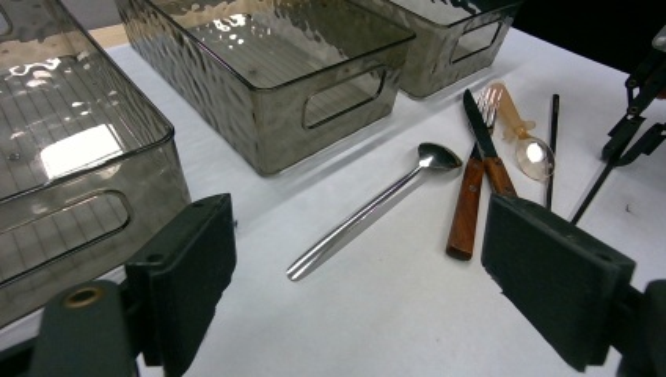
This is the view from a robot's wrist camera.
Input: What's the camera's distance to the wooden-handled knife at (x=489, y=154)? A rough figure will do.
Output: 11 inches
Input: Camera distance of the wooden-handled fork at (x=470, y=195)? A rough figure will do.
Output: 10 inches
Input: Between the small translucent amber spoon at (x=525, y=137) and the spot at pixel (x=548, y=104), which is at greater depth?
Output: the spot at pixel (x=548, y=104)
